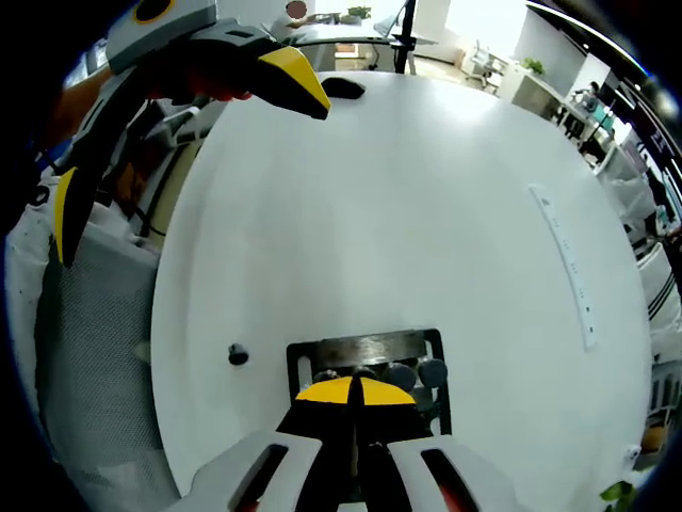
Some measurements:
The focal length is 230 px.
| depth of the spot at column 409, row 82 | 41 centimetres |
| depth of the spot at column 305, row 175 | 26 centimetres |
| depth of the spot at column 405, row 274 | 21 centimetres |
| depth of the spot at column 452, row 354 | 19 centimetres |
